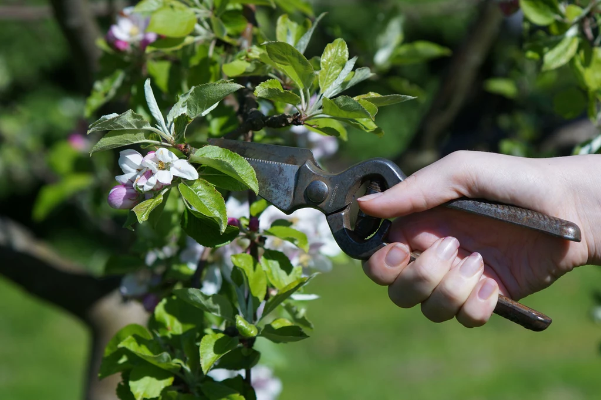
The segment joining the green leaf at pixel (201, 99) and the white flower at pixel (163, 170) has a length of 0.042 m.
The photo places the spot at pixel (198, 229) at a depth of 0.511 m.
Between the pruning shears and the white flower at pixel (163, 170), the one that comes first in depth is the white flower.
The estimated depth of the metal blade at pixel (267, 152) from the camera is 0.550 m.
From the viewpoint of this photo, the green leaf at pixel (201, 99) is 0.488 m away.
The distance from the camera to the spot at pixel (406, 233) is 0.610 m.
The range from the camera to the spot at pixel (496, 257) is 0.626 m.
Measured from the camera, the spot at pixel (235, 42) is 0.591 m away.
